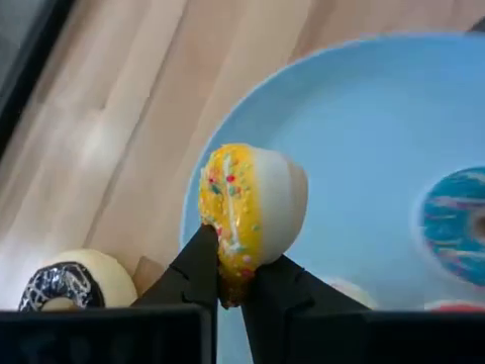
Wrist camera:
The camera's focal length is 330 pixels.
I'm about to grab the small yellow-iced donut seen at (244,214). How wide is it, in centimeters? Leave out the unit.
2.5
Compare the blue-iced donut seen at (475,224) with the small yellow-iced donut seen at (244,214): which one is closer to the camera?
small yellow-iced donut
